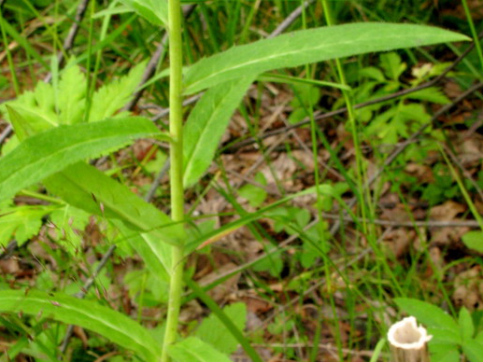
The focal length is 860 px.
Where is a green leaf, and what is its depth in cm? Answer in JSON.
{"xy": [307, 51], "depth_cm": 37.9}
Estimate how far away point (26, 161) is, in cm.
35.0
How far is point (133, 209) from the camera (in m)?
0.41
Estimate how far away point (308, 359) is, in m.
0.61
